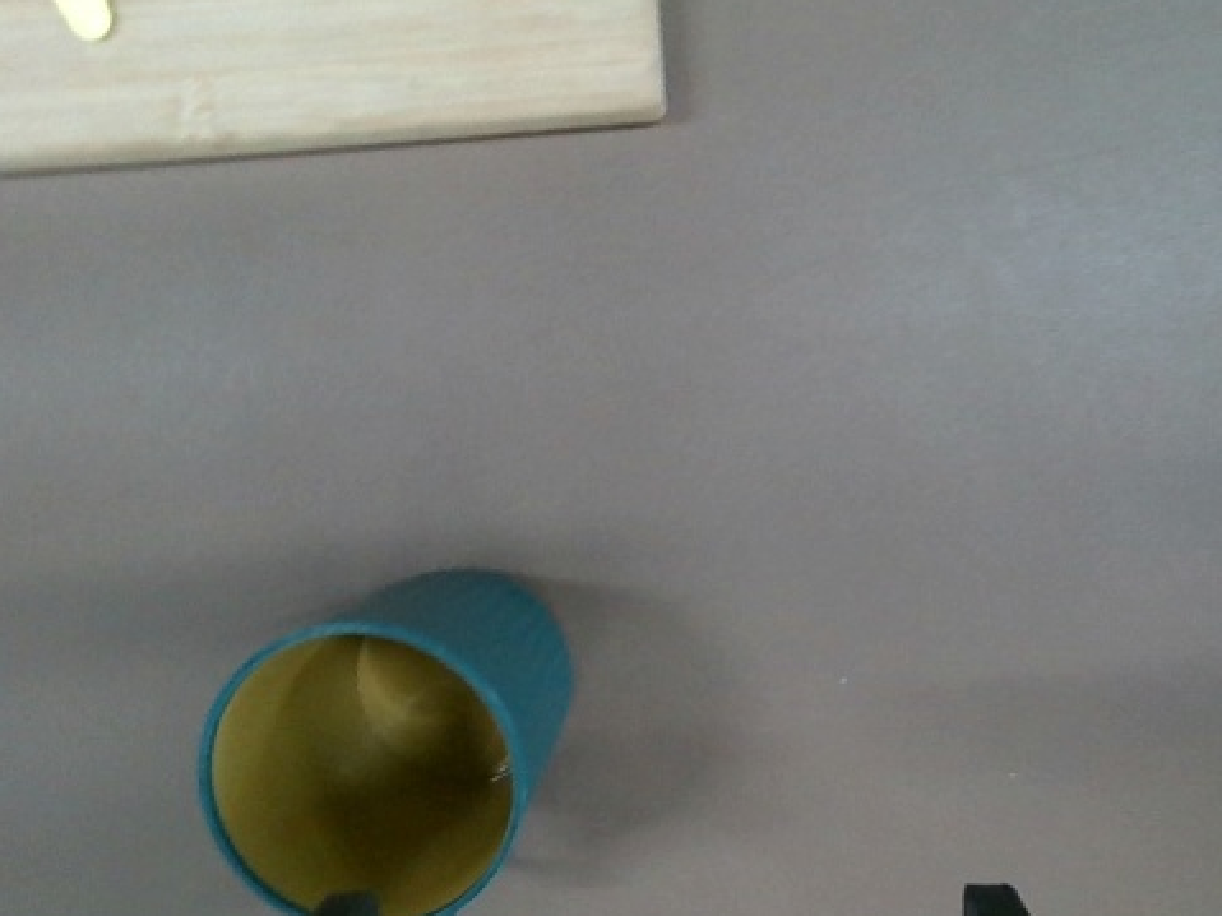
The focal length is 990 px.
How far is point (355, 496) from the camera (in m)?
0.32
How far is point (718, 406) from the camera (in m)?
0.32
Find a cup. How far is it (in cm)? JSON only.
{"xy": [378, 746], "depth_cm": 32.8}
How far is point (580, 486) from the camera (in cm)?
32.3
